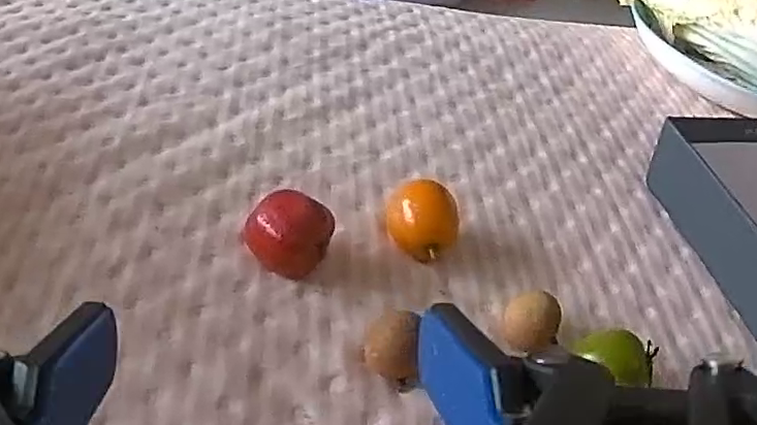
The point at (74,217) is 0 millimeters above the work surface.
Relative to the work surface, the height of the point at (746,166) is 15 millimeters.
